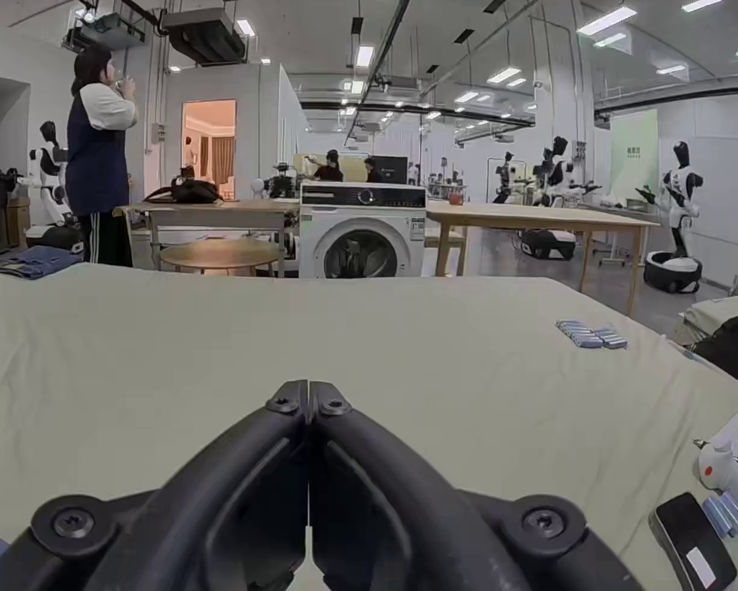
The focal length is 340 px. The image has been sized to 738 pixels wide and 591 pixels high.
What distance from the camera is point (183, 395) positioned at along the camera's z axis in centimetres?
42.7

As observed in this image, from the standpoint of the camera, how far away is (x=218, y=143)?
5818mm

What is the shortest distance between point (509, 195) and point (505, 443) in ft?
22.22

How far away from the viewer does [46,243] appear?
94.69 inches

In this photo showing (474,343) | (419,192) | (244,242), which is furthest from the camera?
(244,242)

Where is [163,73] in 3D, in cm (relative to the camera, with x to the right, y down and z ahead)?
(-378.9, -411.8, 461.1)

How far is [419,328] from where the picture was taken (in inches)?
28.98

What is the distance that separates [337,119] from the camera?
7.48 m

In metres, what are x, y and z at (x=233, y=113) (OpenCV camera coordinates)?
(-2.575, -3.511, 5.575)

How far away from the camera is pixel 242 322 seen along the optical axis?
68.8 cm

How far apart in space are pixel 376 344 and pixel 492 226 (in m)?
1.21

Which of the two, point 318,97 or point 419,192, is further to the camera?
point 318,97

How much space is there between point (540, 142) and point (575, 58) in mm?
1961

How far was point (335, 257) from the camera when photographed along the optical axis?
5.215ft

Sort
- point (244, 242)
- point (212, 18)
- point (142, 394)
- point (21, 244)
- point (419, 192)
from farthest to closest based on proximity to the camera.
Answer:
point (212, 18) > point (21, 244) > point (244, 242) > point (419, 192) > point (142, 394)

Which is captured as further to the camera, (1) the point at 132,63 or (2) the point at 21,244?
(1) the point at 132,63

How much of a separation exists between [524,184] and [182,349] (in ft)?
22.79

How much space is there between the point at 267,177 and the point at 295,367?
604.9 centimetres

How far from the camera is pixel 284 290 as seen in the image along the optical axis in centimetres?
92.2

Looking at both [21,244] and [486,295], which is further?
[21,244]

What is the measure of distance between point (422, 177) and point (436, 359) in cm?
772.2

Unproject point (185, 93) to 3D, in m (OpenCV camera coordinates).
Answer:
(-3.456, -3.825, 5.028)

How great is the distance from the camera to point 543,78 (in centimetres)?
530.4
